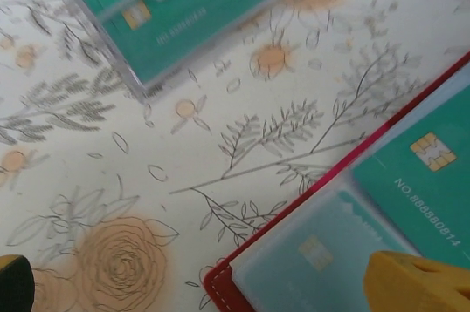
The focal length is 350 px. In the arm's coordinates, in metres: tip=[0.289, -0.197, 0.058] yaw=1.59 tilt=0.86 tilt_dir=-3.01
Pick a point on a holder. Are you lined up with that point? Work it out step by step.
Holder: at (220, 287)
Where the gripper would land if lowered straight down: (212, 276)
Gap right in the image ≈ 0.003 m
Gap up in the image ≈ -0.004 m
Image right, in the arm's axes = (cos(yaw), sin(yaw)) = (cos(1.59), sin(1.59)) = (-0.019, 1.000)
Image up, in the arm's axes = (-sin(yaw), cos(yaw)) = (-1.000, -0.019)
Move = gap right × image right + gap up × image up = 0.003 × (-0.019, 1.000) + (-0.004) × (-1.000, -0.019) = (0.004, 0.003) m
Target = tip + move = (0.289, -0.197) + (0.004, 0.003) = (0.293, -0.194) m
Distance to move = √(0.004² + 0.003²) = 0.005 m
Lined up (within 0.02 m)? 0.005 < 0.02, so yes
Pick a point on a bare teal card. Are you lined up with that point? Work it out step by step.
Bare teal card: at (430, 160)
Where the gripper would land if lowered straight down: (212, 276)
Gap right in the image ≈ 0.079 m
Gap up in the image ≈ 0.034 m
Image right, in the arm's axes = (cos(yaw), sin(yaw)) = (cos(1.59), sin(1.59)) = (-0.019, 1.000)
Image up, in the arm's axes = (-sin(yaw), cos(yaw)) = (-1.000, -0.019)
Move = gap right × image right + gap up × image up = 0.079 × (-0.019, 1.000) + 0.034 × (-1.000, -0.019) = (-0.036, 0.078) m
Target = tip + move = (0.289, -0.197) + (-0.036, 0.078) = (0.253, -0.119) m
Distance to move = √((-0.036)² + 0.078²) = 0.086 m
Lined up (within 0.02 m)? 0.086 ≥ 0.02, so no
